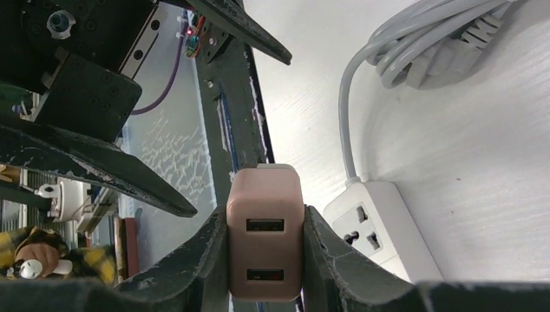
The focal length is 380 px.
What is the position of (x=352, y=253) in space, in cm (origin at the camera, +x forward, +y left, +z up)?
(9.5, -2.0, -2.5)

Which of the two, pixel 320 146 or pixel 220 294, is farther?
pixel 320 146

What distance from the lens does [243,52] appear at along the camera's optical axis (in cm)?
43.6

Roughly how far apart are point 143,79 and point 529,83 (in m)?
0.668

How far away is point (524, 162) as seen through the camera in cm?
19.9

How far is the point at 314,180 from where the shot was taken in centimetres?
33.0

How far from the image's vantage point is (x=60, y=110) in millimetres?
194

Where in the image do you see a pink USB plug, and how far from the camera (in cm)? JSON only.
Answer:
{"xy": [265, 234], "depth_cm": 12.2}

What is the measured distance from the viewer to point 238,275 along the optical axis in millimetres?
125

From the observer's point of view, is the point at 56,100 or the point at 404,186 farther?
the point at 404,186

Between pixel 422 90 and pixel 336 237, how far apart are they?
0.579 feet

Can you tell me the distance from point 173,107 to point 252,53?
0.728ft

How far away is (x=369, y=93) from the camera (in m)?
0.286

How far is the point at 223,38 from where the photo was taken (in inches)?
18.21

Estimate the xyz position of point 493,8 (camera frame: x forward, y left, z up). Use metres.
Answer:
(0.202, -0.116, 0.078)

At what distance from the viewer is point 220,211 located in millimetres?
131

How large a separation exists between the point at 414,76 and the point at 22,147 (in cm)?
20.5

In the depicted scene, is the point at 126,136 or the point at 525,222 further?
the point at 126,136
